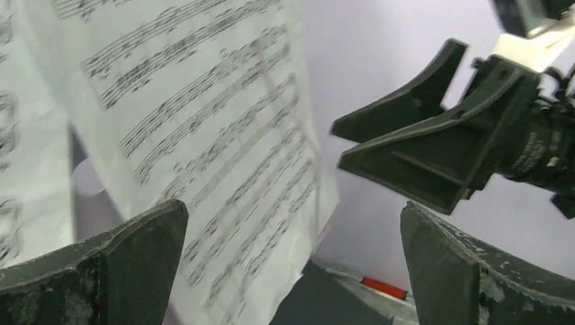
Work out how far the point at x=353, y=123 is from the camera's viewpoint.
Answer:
12.4 in
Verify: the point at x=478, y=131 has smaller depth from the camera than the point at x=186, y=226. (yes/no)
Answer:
no
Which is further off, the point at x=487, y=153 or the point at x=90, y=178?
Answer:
the point at x=487, y=153
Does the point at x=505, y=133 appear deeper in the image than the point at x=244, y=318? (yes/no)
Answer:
no
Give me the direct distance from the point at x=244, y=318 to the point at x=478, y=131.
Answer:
8.1 in
